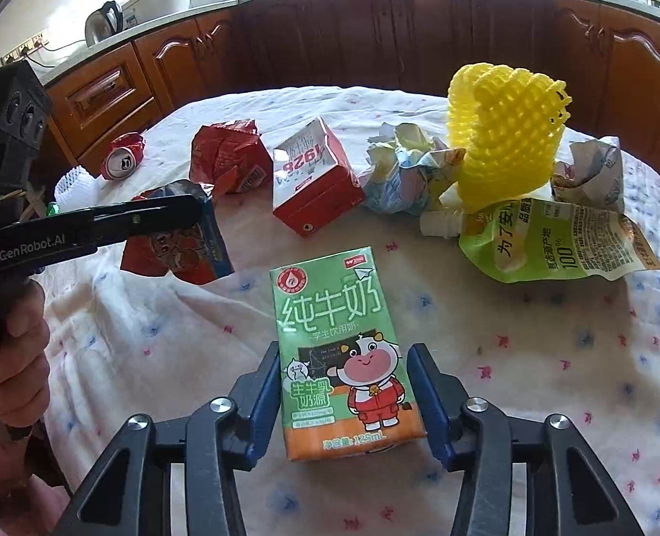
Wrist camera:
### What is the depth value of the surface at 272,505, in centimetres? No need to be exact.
Approximately 9 centimetres.

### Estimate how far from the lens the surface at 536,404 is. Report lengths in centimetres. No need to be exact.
Approximately 10 centimetres.

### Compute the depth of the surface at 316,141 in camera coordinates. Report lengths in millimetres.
Approximately 194 millimetres.

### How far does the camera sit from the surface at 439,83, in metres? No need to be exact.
Approximately 1.11 metres.

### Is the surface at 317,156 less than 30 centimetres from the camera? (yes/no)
Yes.

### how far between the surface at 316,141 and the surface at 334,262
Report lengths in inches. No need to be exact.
Approximately 4 inches.

